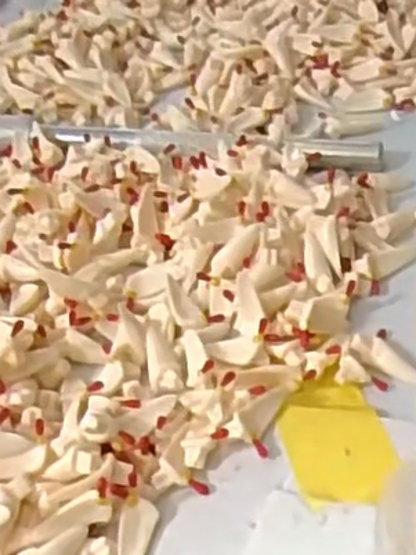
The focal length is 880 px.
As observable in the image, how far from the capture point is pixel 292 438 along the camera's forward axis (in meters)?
0.17

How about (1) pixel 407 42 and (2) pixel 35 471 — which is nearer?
(2) pixel 35 471

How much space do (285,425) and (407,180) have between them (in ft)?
0.30

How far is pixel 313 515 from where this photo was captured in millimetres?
158

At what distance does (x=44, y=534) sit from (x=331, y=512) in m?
0.05

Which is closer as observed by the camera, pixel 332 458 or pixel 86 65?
pixel 332 458

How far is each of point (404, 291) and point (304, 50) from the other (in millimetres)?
107

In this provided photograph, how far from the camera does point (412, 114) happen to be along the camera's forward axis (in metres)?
0.26

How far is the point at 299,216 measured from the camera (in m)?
0.21

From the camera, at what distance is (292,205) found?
0.22 metres

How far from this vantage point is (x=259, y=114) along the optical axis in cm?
25.6

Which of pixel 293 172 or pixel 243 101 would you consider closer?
pixel 293 172

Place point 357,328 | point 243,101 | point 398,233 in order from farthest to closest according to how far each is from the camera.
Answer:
point 243,101, point 398,233, point 357,328

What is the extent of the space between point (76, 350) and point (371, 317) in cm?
6.6

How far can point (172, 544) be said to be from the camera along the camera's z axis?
0.16 meters

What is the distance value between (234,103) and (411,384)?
114mm

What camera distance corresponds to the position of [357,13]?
29.0 centimetres

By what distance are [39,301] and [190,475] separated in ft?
0.20

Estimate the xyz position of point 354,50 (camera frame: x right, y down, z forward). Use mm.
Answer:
(46, -71, 275)

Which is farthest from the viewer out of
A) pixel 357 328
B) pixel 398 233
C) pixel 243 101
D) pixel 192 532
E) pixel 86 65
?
pixel 86 65

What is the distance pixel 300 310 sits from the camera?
7.49 inches

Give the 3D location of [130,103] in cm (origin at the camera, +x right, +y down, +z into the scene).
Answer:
(-2.4, -5.4, 27.4)

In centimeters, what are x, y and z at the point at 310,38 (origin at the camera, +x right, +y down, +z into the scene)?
(3.2, -7.5, 27.7)
